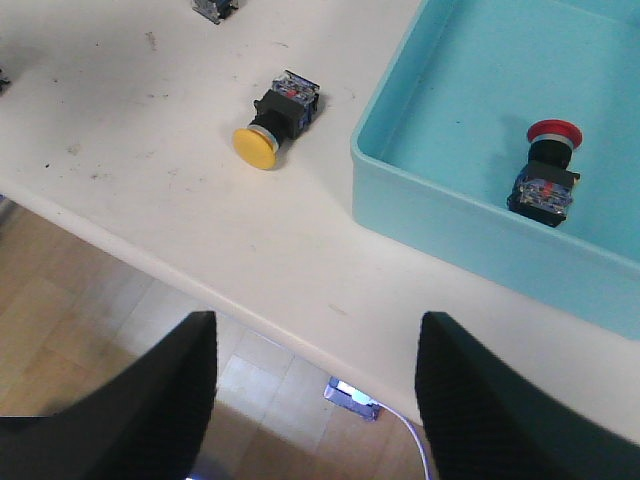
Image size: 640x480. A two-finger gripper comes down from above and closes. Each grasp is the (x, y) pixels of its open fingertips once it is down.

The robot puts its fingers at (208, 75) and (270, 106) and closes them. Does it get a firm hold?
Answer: No

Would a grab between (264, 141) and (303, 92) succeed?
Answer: No

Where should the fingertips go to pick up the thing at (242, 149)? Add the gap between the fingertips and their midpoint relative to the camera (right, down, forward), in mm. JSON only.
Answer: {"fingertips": [[245, 110], [309, 142]], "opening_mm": 61, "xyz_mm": [-32, -83, 399]}

